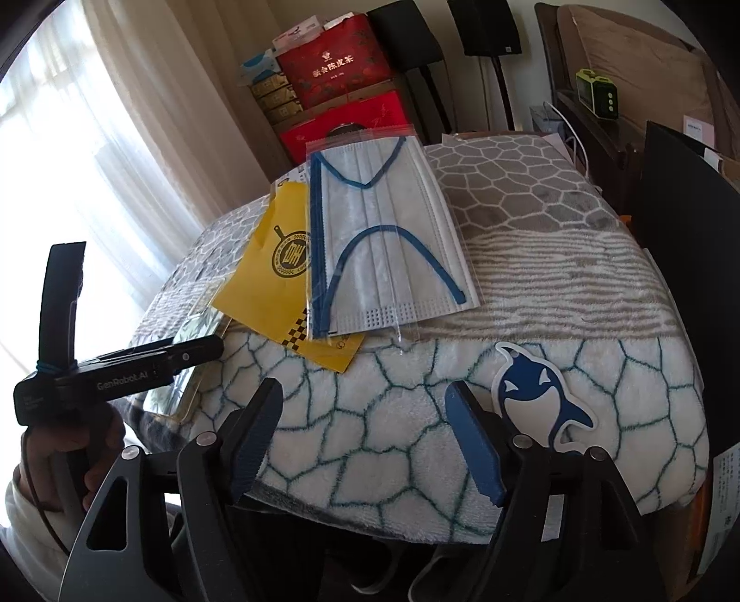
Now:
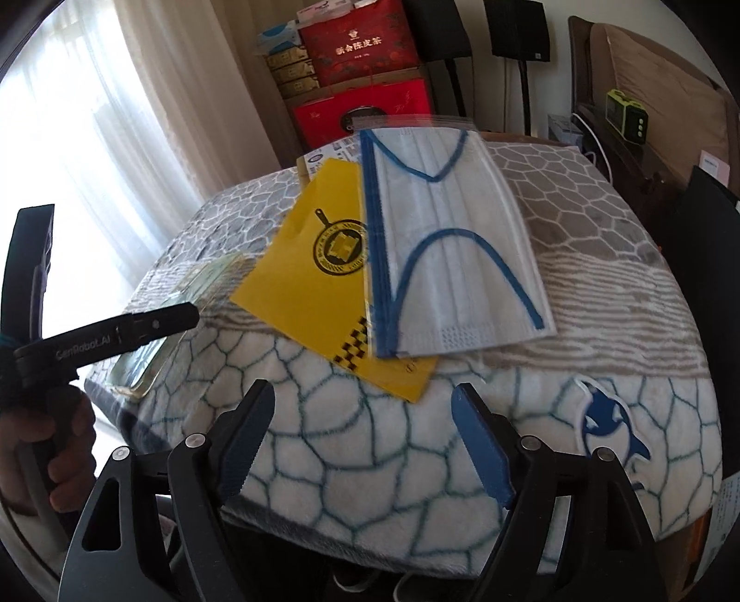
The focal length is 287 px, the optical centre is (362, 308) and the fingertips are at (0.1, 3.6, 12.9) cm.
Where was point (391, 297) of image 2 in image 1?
[326, 290]
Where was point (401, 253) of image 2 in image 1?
[335, 253]
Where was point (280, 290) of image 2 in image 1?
[247, 294]
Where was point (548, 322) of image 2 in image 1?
[471, 296]
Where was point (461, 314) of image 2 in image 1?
[383, 297]
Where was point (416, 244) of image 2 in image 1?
[347, 243]
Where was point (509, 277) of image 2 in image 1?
[431, 261]
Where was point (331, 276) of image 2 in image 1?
[284, 279]
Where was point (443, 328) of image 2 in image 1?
[367, 310]
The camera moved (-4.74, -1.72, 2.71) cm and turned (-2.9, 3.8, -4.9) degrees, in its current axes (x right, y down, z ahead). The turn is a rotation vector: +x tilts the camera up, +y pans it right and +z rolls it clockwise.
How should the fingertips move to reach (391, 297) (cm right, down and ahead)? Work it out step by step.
In image 1: (326, 290)
Lens distortion: small
Corrected for the turn = (326, 290) rotated by (2.9, -3.8, 4.9) degrees = (309, 271)
Disparity in x = 309 - 391 = -82 px
Pixels from centre = 309 - 362 = -53 px
Depth = (focal length * move right - pixels from centre * move ahead) / disparity = (287 * (-4.74) - (-53) * 2.71) / (-82) = (-1360.38 - (-143.63)) / (-82) = -1216.75 / (-82) = 14.8 cm
Right of the camera = (x - centre x) * depth / focal length = (391 - 362) * 14.8 / 287 = 1.5 cm
Down from the camera = (y - centre y) * depth / focal length = (297 - 308) * 14.8 / 287 = -0.6 cm
Offset = (right, down, depth) - fingertips = (1.5, -0.6, 14.8) - (0.1, 3.6, 12.9) = (1.4, -4.2, 1.9) cm
Between the fingers? no
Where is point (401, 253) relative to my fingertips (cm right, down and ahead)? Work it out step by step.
In image 1: (335, 253)
Lens distortion: small
Corrected for the turn = (335, 253) rotated by (2.9, -3.8, 4.9) degrees = (321, 234)
Disparity in x = 321 - 401 = -80 px
Pixels from centre = 321 - 362 = -41 px
Depth = (focal length * move right - pixels from centre * move ahead) / disparity = (287 * (-4.74) - (-41) * 2.71) / (-80) = (-1360.38 - (-111.11)) / (-80) = -1249.27 / (-80) = 15.6 cm
Right of the camera = (x - centre x) * depth / focal length = (401 - 362) * 15.6 / 287 = 2.1 cm
Down from the camera = (y - centre y) * depth / focal length = (253 - 308) * 15.6 / 287 = -3.0 cm
Offset = (right, down, depth) - fingertips = (2.1, -3.0, 15.6) - (0.1, 3.6, 12.9) = (2.0, -6.6, 2.7) cm
Between the fingers? no
